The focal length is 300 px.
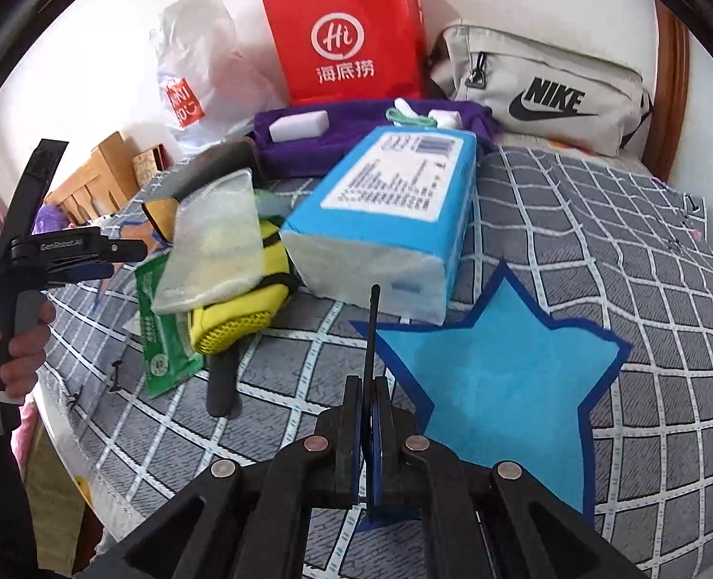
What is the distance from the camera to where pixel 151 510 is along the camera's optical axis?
10.4 centimetres

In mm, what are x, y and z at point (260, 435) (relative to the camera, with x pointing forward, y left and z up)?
(135, 51, -75)

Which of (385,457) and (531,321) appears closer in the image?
(385,457)

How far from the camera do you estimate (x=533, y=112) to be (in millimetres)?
311

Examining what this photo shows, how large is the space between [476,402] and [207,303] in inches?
6.23

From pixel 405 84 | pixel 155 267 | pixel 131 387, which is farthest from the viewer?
pixel 405 84

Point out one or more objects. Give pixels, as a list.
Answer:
- yellow mesh-fronted pouch (244, 314)
- thin black strip (373, 328)

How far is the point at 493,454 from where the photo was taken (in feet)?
0.352

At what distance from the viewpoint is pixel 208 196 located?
20.5cm

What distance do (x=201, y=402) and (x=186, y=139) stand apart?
1.829 ft

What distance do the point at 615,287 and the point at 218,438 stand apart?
27.0cm

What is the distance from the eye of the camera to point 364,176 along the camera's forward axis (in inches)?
6.81

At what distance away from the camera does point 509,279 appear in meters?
0.175

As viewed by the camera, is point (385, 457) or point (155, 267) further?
point (155, 267)

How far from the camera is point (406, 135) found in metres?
0.209

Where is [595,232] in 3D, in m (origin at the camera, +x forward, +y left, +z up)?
(0.185, -0.198, 0.052)

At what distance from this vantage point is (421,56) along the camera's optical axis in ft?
1.165

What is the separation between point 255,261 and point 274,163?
0.189 m
